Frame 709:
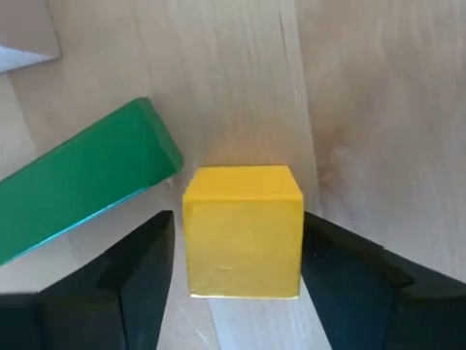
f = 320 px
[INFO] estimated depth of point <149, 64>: 3.8 inches
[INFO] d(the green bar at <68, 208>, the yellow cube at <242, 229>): 2.2 inches
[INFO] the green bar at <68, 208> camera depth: 3.7 inches
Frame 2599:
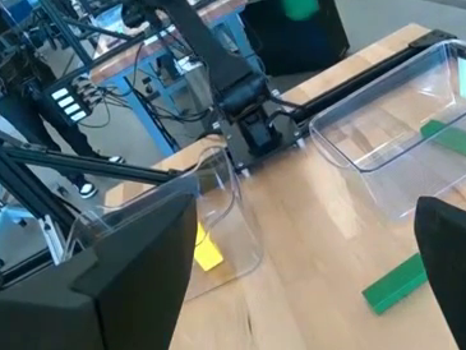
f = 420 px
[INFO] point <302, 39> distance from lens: 97.9 inches
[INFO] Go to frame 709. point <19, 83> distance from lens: 3.9 inches
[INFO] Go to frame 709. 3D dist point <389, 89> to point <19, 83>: 4.7 inches
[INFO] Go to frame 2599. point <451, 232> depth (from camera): 3.3 inches
